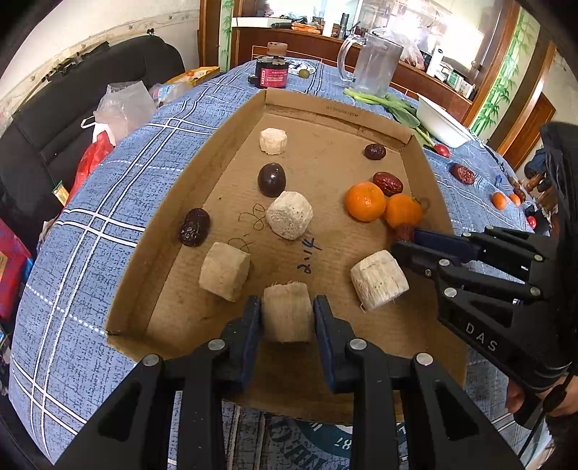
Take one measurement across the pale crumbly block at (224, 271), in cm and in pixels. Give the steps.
Actual size ~ 2.7 cm
Edge pixels: (214, 293), (235, 247)
Apparent size = sqrt((235 - 214)**2 + (293 - 247)**2) = 51 px
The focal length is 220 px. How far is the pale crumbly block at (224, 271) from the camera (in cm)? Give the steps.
Distance = focal length * actual size / apparent size = 220 * 2.7 / 51 = 11.6 cm
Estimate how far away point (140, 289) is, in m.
0.106
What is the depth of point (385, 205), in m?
0.164
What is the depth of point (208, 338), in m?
0.116
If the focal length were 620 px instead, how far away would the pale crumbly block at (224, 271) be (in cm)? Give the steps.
Distance = focal length * actual size / apparent size = 620 * 2.7 / 51 = 32.8 cm
